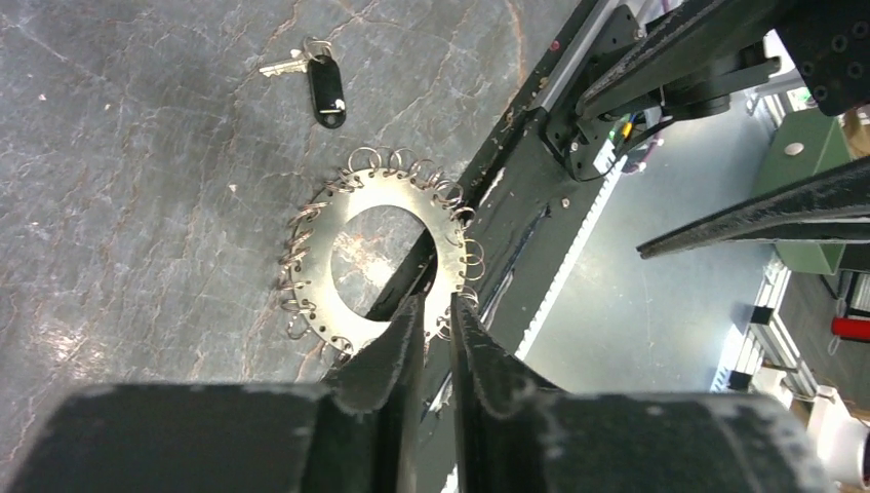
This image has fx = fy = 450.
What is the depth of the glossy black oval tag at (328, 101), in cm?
29.2
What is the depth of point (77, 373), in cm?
23.3
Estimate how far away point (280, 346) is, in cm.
29.1
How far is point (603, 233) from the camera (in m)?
0.469
